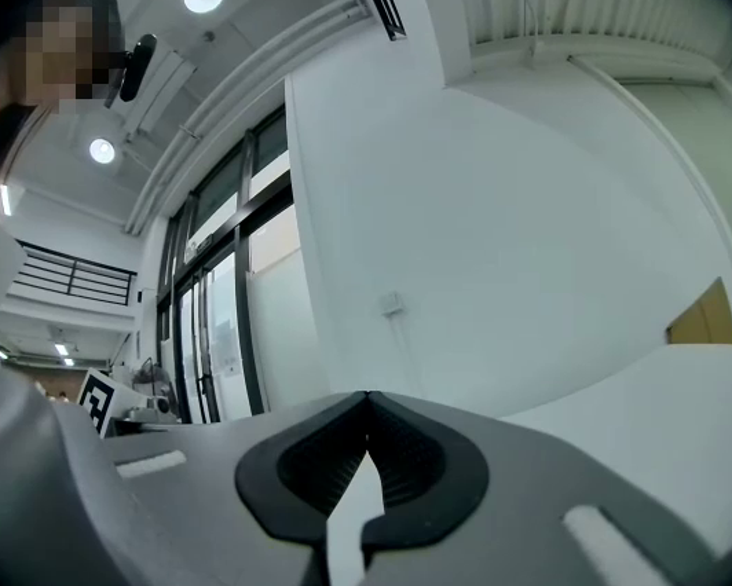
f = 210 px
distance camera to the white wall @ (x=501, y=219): 28 inches
